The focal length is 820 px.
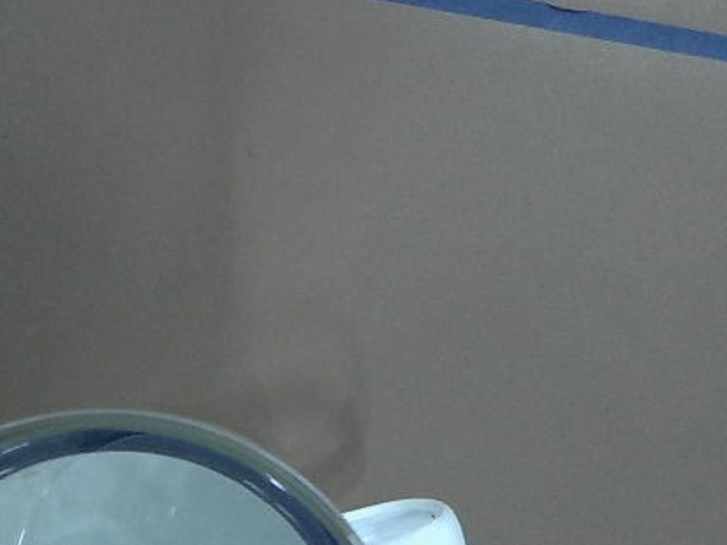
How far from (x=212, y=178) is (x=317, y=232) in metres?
0.04

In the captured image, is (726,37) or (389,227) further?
(726,37)

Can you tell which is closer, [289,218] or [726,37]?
[289,218]

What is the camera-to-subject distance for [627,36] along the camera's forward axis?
29.4cm

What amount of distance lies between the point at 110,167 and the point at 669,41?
20.1 cm

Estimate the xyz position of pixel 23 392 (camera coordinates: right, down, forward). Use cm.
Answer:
(-10.8, 3.8, 25.9)

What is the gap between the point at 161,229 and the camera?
0.27m

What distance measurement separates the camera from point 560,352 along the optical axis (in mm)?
279

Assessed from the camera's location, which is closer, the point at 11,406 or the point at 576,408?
the point at 11,406

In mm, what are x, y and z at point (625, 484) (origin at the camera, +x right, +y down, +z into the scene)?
(88, 71, 277)

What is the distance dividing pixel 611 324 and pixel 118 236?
16.8 centimetres

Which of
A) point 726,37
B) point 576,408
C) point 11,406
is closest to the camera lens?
point 11,406

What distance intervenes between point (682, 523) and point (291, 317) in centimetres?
14.9

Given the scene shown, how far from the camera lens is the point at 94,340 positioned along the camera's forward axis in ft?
0.86

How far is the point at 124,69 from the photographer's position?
10.72 inches

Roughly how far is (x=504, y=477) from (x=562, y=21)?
0.525 feet

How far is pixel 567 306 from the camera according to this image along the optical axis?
11.07 inches

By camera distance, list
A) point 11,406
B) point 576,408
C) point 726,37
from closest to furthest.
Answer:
point 11,406 < point 576,408 < point 726,37

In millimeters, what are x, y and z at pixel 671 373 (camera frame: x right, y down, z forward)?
(106, 35, 283)

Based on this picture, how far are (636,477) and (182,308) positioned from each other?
162 mm

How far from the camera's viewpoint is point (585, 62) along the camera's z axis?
0.955 feet

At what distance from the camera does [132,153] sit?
0.27 meters

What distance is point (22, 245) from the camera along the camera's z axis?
0.863ft
